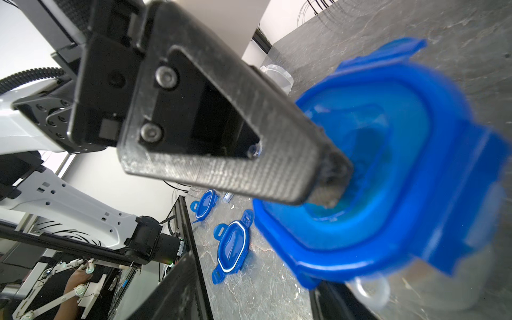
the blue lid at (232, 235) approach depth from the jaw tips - 18.7 centimeters
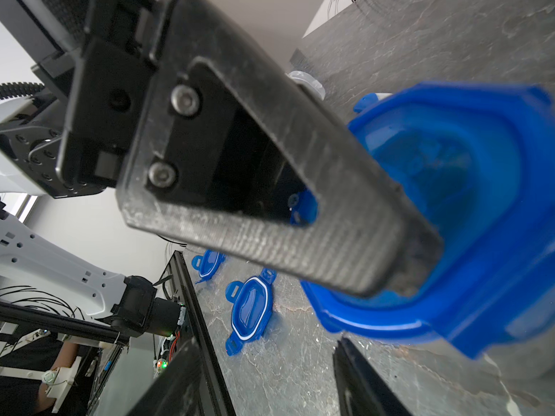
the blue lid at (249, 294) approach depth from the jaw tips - 21.3 centimeters
